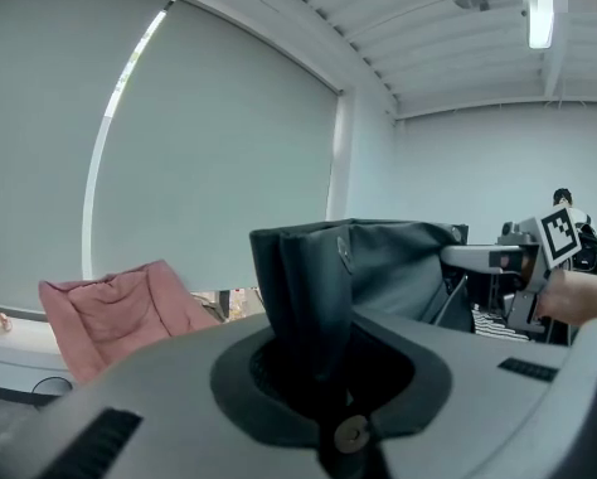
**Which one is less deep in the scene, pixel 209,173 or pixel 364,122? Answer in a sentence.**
Comparing pixel 209,173 and pixel 364,122, the smaller distance from the camera belongs to pixel 209,173.

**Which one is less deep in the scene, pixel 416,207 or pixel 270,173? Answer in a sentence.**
Comparing pixel 416,207 and pixel 270,173, the smaller distance from the camera belongs to pixel 270,173.

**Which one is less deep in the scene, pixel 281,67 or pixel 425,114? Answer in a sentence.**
Comparing pixel 281,67 and pixel 425,114, the smaller distance from the camera belongs to pixel 281,67.

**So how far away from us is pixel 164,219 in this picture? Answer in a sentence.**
The camera sees pixel 164,219 at a depth of 3.2 ft.

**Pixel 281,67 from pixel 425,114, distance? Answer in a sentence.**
Pixel 425,114 lies at a distance from pixel 281,67 of about 6.2 ft.

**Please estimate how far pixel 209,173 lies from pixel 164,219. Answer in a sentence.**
Pixel 164,219 lies at a distance from pixel 209,173 of about 1.3 ft.

